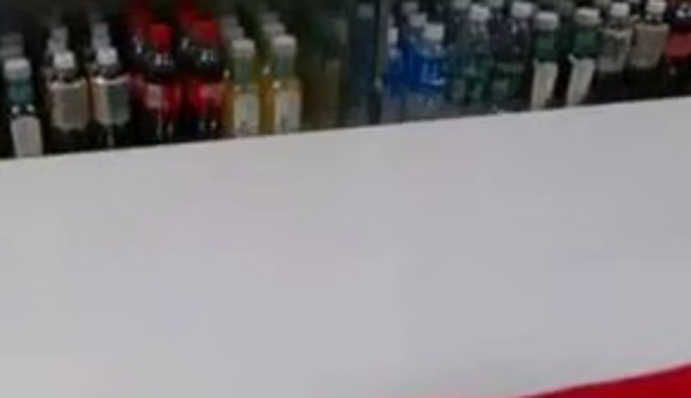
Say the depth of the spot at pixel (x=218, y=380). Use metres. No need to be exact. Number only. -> 0.29
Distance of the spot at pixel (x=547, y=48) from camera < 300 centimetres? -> Yes
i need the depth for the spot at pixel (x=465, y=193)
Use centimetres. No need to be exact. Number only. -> 43
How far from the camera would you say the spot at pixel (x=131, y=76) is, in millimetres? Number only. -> 1214
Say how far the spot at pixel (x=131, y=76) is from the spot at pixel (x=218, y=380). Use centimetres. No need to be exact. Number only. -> 101
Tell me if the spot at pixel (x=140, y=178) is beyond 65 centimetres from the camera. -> No
